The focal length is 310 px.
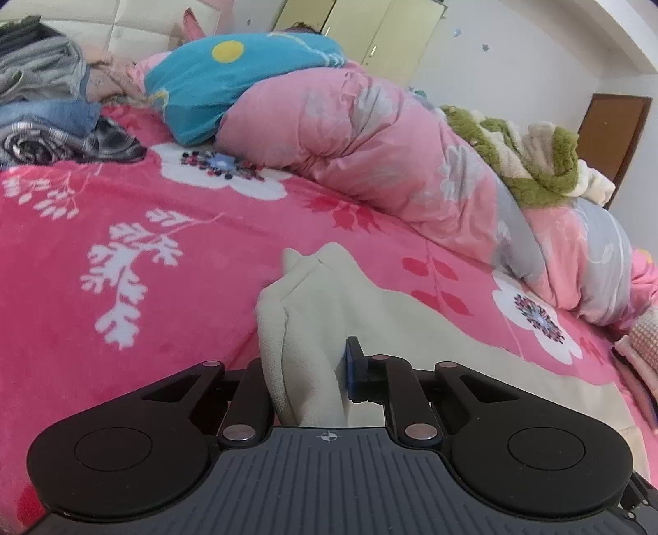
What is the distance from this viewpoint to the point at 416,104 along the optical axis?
1.561 ft

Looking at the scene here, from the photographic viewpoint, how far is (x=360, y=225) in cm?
46.1

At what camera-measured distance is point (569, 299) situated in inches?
21.09

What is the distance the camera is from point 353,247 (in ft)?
1.278

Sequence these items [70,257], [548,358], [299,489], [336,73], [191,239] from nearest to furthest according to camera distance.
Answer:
[299,489] < [70,257] < [191,239] < [548,358] < [336,73]

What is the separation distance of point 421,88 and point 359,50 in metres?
0.652

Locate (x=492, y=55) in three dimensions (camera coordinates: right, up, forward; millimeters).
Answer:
(1336, 1779, 1814)

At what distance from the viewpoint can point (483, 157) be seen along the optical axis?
49.1 cm

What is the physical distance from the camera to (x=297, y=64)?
45.8 cm

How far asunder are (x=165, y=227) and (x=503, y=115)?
2.725 metres

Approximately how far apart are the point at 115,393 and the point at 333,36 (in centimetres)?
220.1

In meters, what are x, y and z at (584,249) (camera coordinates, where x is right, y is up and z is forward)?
(0.513, 0.044, 0.464)

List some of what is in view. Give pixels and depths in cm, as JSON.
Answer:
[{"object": "pink floral bed", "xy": [123, 214], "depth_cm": 23.6}]

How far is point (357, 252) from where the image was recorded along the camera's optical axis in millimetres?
380

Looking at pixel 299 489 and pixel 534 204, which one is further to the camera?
pixel 534 204

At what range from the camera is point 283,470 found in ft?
0.163

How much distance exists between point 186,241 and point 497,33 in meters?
2.864

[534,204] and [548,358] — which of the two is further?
[534,204]
